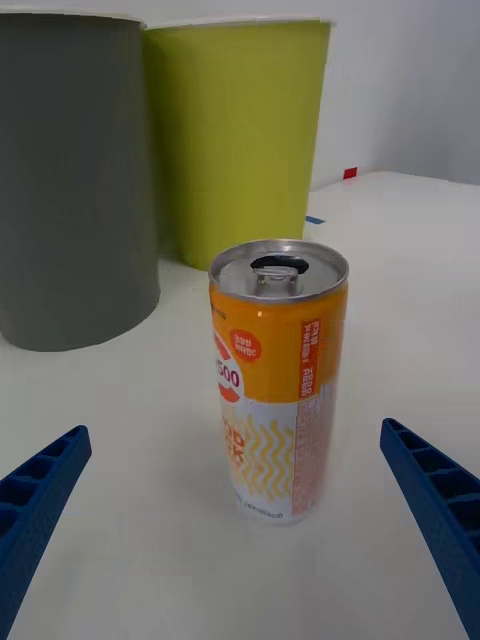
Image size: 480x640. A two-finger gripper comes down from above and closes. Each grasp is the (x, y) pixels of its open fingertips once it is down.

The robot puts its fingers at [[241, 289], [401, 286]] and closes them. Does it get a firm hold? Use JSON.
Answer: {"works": false, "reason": "slips"}

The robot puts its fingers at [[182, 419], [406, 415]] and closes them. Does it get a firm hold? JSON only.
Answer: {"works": false, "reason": "misses"}

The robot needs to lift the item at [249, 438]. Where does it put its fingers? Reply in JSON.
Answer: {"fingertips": [[191, 332], [369, 332]]}

